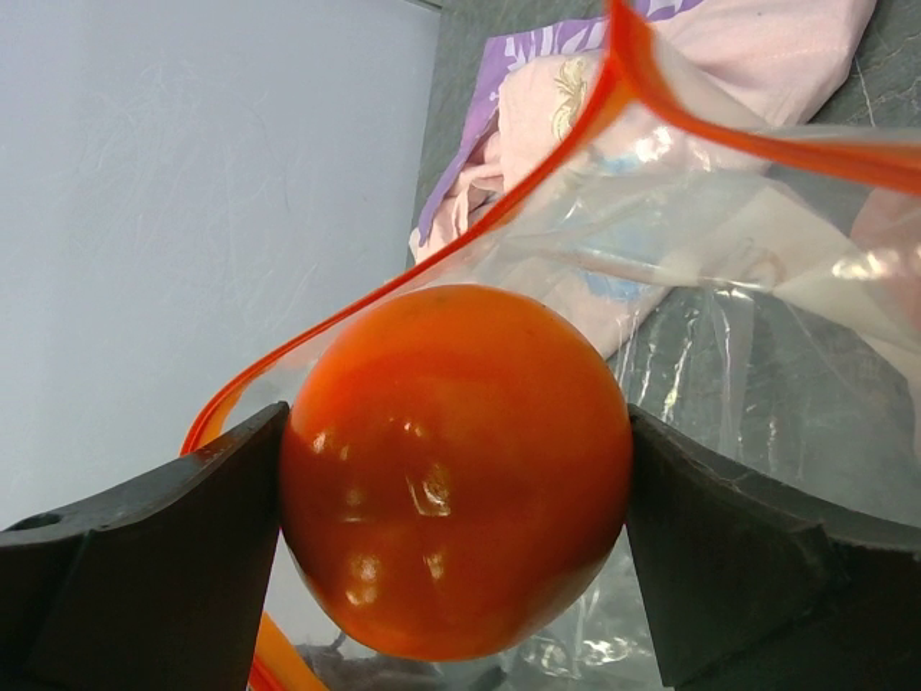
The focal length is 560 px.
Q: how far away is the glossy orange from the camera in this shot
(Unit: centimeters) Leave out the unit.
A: 10.1
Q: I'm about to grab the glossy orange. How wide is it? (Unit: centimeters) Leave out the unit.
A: 7.1
